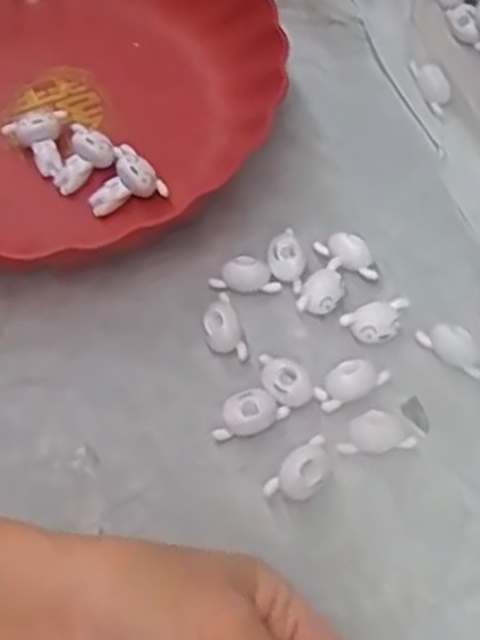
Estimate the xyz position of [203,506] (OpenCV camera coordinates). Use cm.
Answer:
(-1.5, 7.7, 36.2)

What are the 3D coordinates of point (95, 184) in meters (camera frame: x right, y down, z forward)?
(-0.076, -0.072, 0.436)

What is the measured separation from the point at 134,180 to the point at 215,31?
0.385 ft

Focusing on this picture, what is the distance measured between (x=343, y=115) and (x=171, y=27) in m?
0.116

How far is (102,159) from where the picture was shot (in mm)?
436

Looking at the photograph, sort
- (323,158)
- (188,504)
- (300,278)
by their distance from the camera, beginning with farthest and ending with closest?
(323,158) → (300,278) → (188,504)

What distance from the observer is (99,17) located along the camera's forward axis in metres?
0.506

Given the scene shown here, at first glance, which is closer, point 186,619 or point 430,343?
point 186,619

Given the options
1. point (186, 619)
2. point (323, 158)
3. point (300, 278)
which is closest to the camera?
point (186, 619)

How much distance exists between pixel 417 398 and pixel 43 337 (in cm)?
17.6

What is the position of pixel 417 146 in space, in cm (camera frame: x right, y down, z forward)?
(10.0, -9.7, 46.2)

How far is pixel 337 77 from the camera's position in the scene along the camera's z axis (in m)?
0.492

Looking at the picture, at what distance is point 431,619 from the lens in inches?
13.58

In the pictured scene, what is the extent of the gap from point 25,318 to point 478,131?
0.259 m

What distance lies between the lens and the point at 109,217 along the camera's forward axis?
0.432m

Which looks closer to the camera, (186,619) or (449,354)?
(186,619)

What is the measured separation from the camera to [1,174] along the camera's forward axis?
1.455ft

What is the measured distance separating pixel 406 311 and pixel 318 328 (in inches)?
1.72

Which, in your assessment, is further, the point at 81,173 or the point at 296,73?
the point at 296,73

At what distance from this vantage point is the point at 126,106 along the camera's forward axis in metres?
0.474

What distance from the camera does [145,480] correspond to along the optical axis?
0.367 m

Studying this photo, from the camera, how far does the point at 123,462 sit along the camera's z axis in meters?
0.371

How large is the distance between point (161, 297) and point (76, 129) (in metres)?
0.106
